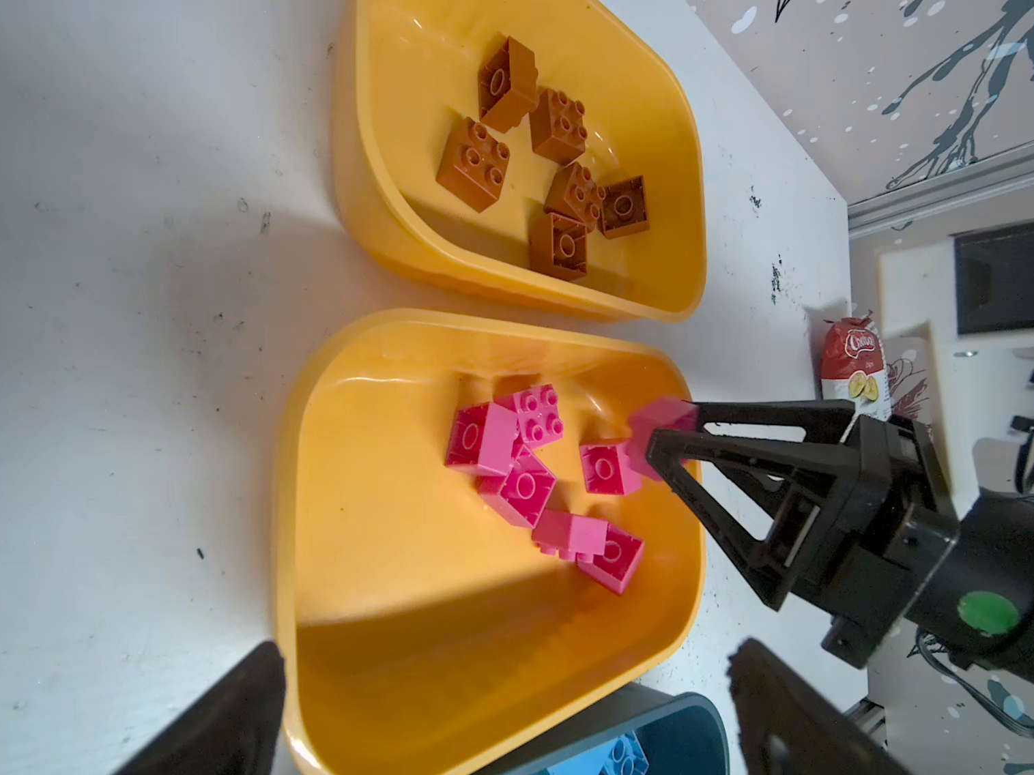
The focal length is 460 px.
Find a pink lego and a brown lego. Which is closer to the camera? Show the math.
Pink lego: pixel (484, 433), depth ~ 22.7 cm
Brown lego: pixel (475, 160), depth ~ 25.0 cm
Compare the depths: 22.7 < 25.0
Answer: pink lego
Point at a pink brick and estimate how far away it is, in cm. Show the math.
Location: (516, 492)
Edge pixels: (497, 511), (543, 465)
Span in pixels = sqrt((543 - 497)**2 + (511 - 465)**2) = 65 px
Actual span ~ 3.8 cm
Distance from the camera = focal length * actual span / span in pixels = 460 * 3.8 / 65 = 26.9 cm
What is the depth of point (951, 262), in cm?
15.4
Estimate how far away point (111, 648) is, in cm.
16.1
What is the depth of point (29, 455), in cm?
15.2
